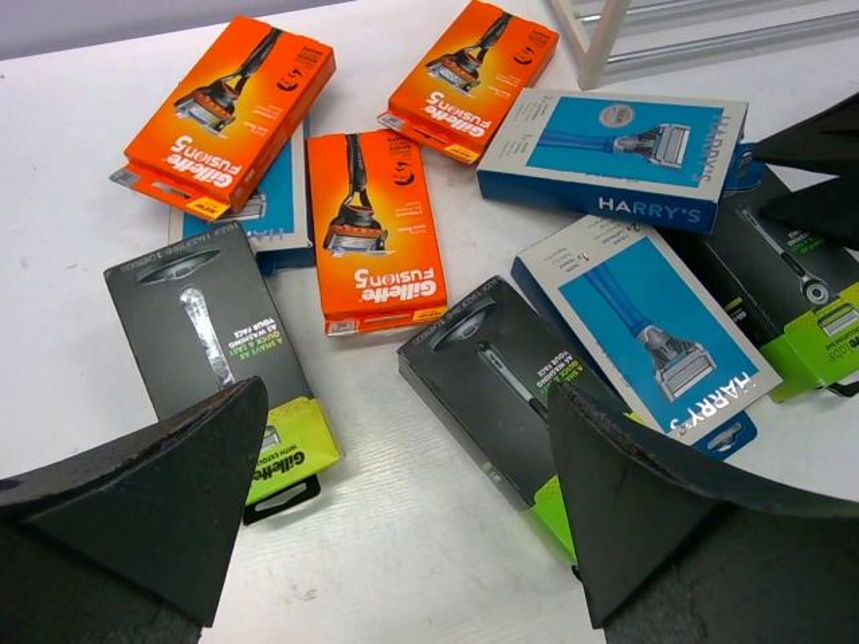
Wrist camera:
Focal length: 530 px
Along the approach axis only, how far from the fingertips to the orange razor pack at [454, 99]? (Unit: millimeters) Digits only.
385
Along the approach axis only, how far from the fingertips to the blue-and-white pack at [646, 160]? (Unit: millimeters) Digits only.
275
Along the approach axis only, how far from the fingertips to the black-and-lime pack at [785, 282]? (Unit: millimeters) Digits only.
199
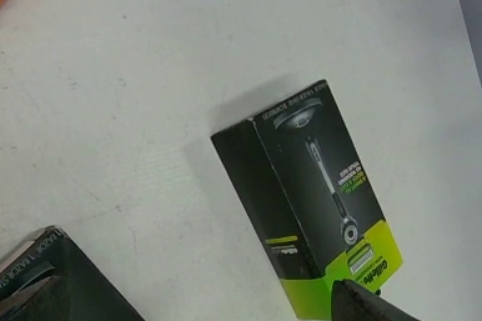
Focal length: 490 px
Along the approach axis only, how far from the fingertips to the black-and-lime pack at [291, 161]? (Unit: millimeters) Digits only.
202
